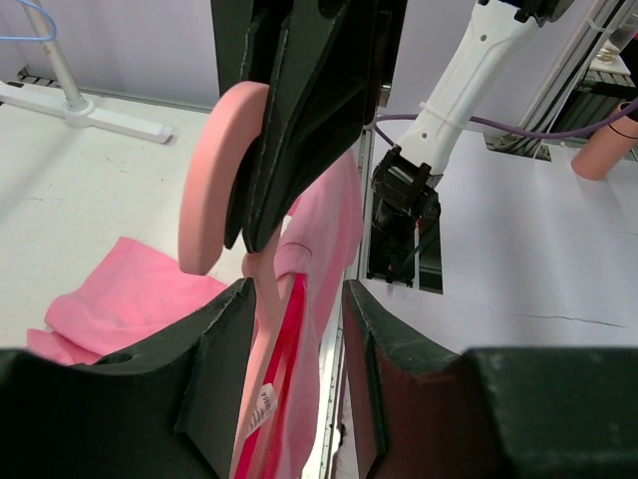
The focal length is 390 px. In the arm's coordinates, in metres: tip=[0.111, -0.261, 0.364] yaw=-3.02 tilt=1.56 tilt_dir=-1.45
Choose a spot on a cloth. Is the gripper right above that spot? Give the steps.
Cloth: at (138, 291)
Where the gripper would land: (277, 459)
Offset right in the image ≈ -0.200 m
Offset up in the image ≈ 0.195 m
Image right, in the arm's axes = (cos(yaw), sin(yaw)) = (cos(-3.02), sin(-3.02)) = (-0.993, -0.121)
Image up, in the arm's axes = (-sin(yaw), cos(yaw)) = (0.121, -0.993)
Move = offset right · image right + offset up · image up = -0.200 · (-0.993, -0.121) + 0.195 · (0.121, -0.993) = (0.222, -0.169) m
New position = tip + move = (0.111, -0.261) + (0.222, -0.169) = (0.333, -0.430) m
Length of the move = √(0.222² + (-0.169)²) = 0.279 m
Lined up (within 0.02 m)? 0.279 ≥ 0.02, so no
